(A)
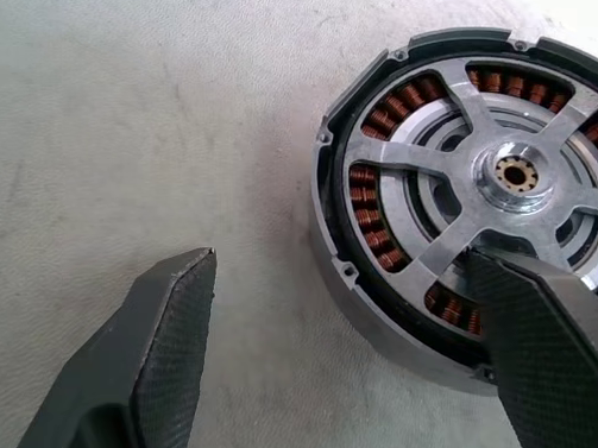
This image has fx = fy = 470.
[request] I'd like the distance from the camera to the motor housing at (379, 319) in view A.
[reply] 87 millimeters
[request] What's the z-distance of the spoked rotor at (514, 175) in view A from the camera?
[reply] 101 millimeters
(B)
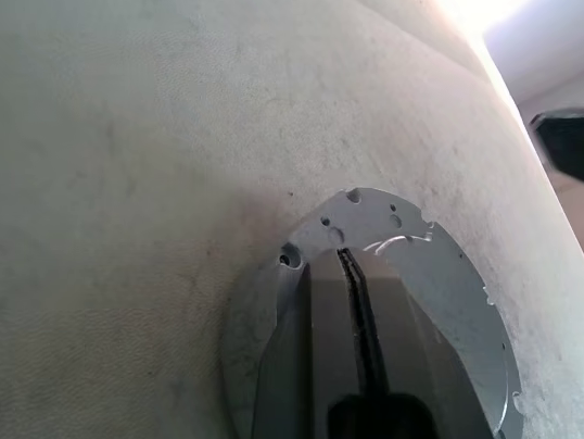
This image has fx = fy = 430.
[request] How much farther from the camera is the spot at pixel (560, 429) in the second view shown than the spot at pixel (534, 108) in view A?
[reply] 140 millimeters
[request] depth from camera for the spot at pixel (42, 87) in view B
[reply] 103 millimeters
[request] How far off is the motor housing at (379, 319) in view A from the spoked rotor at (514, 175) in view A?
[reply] 44 millimeters
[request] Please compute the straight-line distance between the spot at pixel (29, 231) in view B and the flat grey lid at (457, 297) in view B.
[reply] 127 millimeters
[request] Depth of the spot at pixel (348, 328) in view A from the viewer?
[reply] 102 millimeters
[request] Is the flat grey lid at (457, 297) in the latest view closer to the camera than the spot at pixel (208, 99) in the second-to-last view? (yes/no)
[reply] No
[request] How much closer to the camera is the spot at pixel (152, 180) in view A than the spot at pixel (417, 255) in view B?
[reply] 32 millimeters
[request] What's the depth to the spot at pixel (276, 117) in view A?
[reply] 124 millimeters
